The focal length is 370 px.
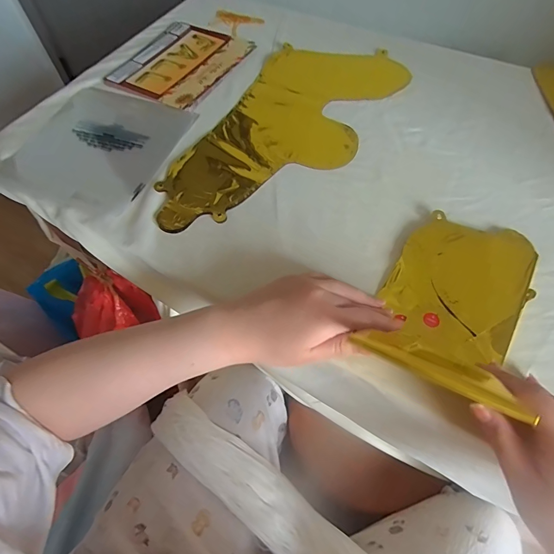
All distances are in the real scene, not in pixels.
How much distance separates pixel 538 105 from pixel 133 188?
1.850 ft

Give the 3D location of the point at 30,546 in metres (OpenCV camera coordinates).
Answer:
(-0.212, 0.231, 0.317)

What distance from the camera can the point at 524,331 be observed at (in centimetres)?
35.5

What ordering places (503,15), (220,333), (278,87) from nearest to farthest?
(220,333), (278,87), (503,15)

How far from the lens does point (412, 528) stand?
487mm

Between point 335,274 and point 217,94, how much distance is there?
36.0 centimetres

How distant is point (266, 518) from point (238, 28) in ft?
2.561

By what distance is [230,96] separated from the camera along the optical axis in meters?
0.563

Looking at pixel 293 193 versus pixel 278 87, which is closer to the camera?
pixel 293 193

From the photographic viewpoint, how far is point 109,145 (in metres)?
0.518

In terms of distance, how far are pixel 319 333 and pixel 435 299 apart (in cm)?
14.4

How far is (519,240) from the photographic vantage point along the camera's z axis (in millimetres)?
401

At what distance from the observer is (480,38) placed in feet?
2.414

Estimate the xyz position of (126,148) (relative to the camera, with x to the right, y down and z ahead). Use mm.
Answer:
(-209, -179, 515)

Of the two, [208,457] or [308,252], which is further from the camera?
[208,457]

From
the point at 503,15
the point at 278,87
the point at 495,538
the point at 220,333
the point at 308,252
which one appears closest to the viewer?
the point at 220,333

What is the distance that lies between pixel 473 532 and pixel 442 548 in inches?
1.85

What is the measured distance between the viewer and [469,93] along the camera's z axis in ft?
1.779

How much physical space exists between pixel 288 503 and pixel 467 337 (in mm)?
318

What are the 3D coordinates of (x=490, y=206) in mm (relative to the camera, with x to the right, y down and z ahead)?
(250, -83, 433)

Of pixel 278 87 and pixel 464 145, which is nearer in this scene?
pixel 464 145

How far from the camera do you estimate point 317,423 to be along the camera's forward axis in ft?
2.005

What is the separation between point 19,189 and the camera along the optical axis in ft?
1.497
